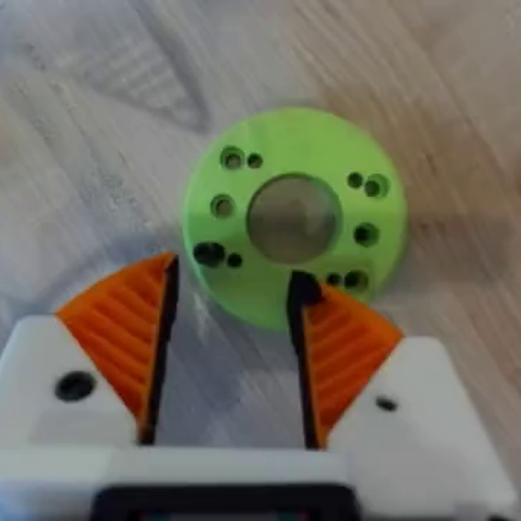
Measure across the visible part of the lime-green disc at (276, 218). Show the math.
Real size ≈ 8.9 cm
Edge pixels: (186, 250), (398, 177)
Apparent size = √((398 - 186)² + (250 - 177)²) = 224 px
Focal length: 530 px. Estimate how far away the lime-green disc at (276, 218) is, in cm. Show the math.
Depth = focal length × real size / apparent size = 530 × 8.9 / 224 = 21.1 cm
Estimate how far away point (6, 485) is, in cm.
11.1
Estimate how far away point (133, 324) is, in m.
0.165
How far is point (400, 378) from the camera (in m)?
0.152
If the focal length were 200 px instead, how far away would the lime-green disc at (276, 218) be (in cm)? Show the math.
Depth = focal length × real size / apparent size = 200 × 8.9 / 224 = 7.9 cm
